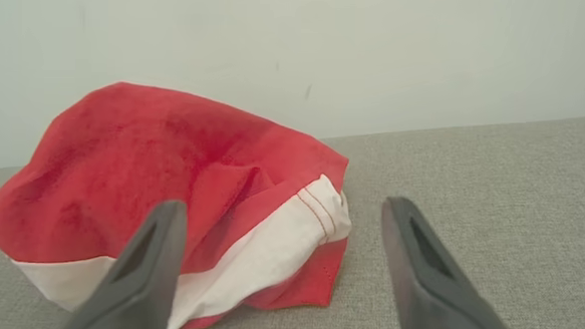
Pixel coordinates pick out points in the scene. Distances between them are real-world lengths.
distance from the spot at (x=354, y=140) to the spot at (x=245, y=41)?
about 9.4 inches

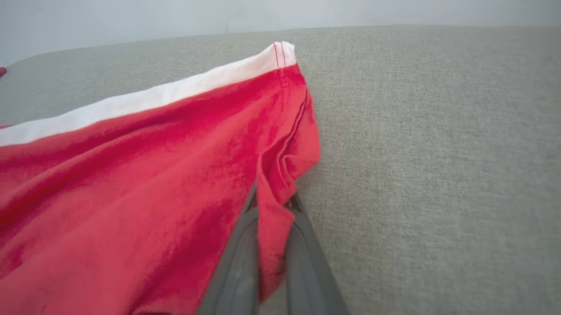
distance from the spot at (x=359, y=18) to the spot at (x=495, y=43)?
about 9.1 inches

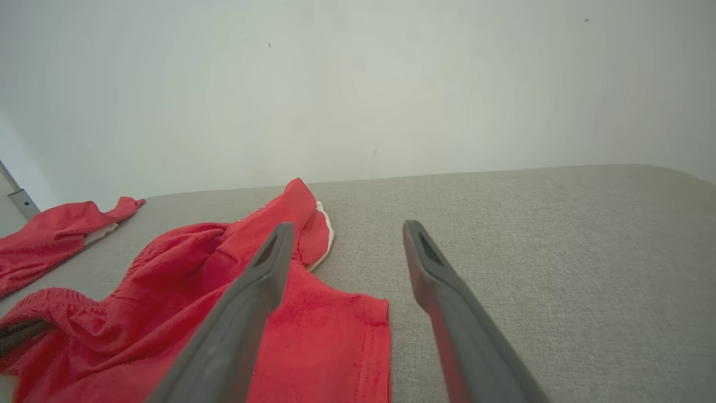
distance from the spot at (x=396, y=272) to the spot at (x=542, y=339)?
about 4.7 inches

